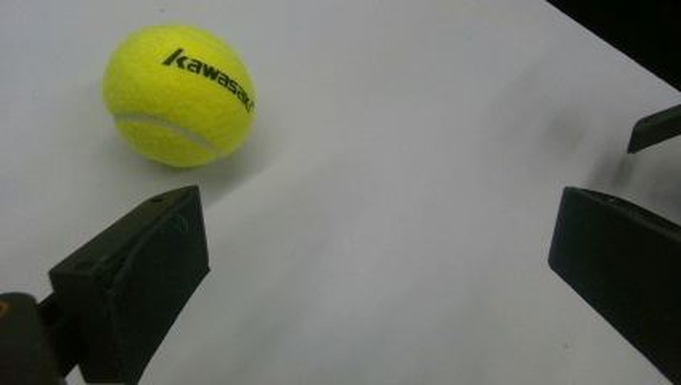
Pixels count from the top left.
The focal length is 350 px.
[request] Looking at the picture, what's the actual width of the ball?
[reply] 2.5 inches
